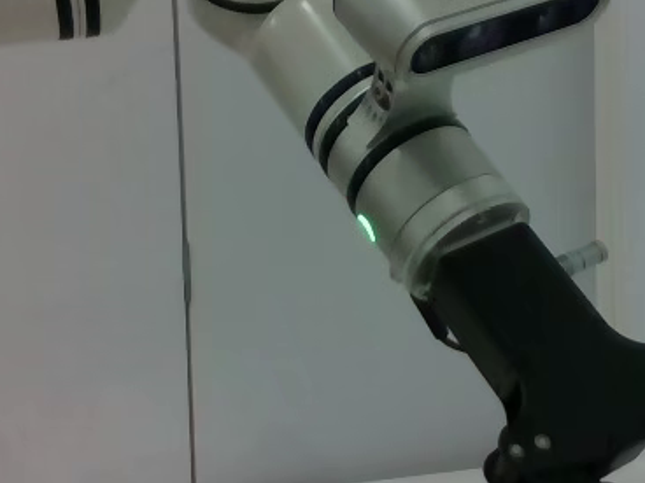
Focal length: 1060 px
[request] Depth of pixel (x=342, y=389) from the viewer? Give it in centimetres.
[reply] 79.7 cm
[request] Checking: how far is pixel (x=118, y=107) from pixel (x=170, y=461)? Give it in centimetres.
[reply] 24.7 cm
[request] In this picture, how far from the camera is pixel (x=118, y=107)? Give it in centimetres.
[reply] 71.7 cm
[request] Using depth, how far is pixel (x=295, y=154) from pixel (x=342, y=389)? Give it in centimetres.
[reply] 18.0 cm
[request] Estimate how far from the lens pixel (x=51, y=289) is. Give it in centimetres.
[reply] 71.4 cm
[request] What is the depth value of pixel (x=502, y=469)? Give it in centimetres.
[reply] 32.7 cm
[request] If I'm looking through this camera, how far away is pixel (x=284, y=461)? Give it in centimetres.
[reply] 78.4 cm
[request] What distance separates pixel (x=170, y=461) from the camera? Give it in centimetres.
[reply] 75.2 cm
